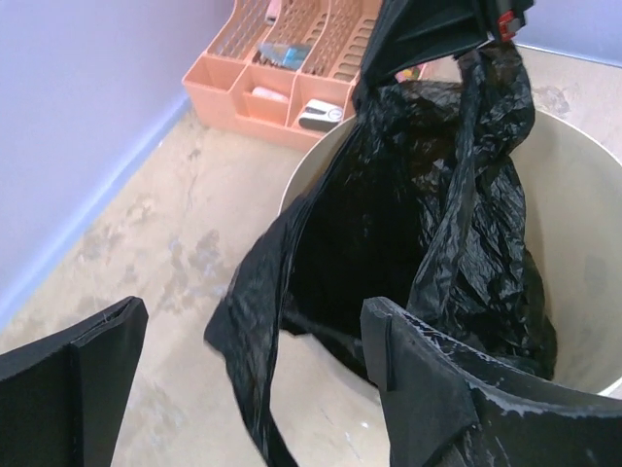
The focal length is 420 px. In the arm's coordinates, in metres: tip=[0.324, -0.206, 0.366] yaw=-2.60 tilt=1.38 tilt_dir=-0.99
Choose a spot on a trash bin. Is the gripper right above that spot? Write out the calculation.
Trash bin: pixel (596, 242)
Going straight down, the gripper lands at: (336, 428)
Error right in the image: about 0.207 m
Error up in the image: about 0.096 m
Image right, in the arm's axes = (cos(yaw), sin(yaw)) = (cos(-2.60), sin(-2.60)) = (-0.857, -0.516)
Image up, in the arm's axes = (-sin(yaw), cos(yaw)) = (0.516, -0.857)
Move = error right * image right + error up * image up = 0.207 * (-0.857, -0.516) + 0.096 * (0.516, -0.857) = (-0.128, -0.189) m
Goal = tip + move = (0.324, -0.206) + (-0.128, -0.189) = (0.196, -0.395) m
Distance to move = sqrt((-0.128)^2 + (-0.189)^2) = 0.228 m
Lined up (within 0.02 m)? 0.228 >= 0.02, so no
